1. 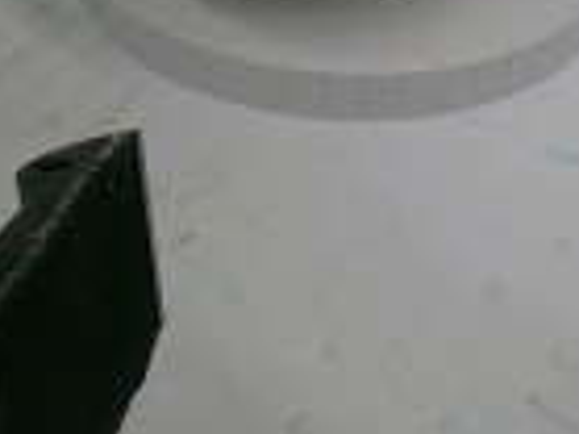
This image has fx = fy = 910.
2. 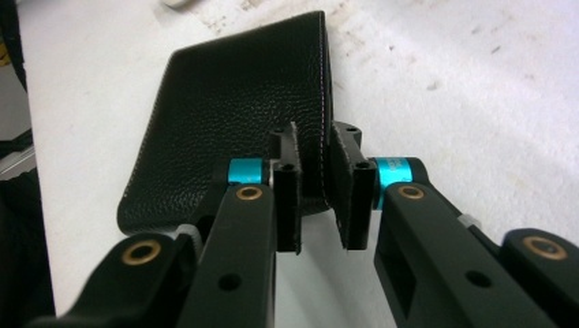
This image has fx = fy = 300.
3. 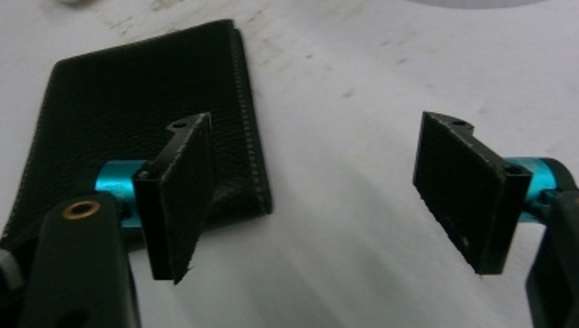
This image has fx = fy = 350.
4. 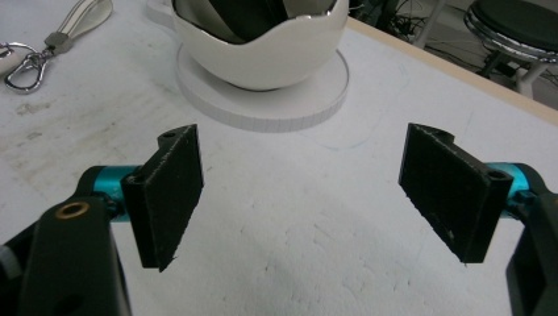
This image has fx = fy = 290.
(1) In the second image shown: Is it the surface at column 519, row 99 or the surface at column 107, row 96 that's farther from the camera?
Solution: The surface at column 107, row 96
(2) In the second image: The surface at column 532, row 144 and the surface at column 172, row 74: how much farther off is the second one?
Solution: Approx. 60mm
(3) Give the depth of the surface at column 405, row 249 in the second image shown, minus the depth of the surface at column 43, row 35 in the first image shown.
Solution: -188mm
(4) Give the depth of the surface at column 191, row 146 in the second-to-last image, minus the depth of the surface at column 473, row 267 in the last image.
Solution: -96mm
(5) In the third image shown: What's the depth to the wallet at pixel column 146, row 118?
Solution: Approx. 143mm
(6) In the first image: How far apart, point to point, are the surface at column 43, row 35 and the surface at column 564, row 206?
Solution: Approx. 144mm
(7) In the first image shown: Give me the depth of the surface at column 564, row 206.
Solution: Approx. 210mm
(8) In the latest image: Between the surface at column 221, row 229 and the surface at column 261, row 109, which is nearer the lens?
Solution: The surface at column 221, row 229
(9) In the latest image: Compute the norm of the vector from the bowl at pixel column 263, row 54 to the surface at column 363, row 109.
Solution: Approx. 123mm
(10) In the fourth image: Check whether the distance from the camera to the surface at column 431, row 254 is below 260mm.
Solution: Yes
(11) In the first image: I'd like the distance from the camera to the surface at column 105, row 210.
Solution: Approx. 101mm
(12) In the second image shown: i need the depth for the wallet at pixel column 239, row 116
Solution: Approx. 130mm
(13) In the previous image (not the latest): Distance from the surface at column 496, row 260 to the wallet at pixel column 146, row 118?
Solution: Approx. 131mm
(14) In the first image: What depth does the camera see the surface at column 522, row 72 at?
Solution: Approx. 235mm
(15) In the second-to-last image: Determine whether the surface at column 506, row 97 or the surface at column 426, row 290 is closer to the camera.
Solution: The surface at column 426, row 290
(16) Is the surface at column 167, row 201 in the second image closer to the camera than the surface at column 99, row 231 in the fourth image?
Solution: No
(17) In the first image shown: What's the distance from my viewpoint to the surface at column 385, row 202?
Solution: Approx. 211mm
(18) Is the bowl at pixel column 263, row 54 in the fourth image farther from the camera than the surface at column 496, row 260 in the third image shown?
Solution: Yes
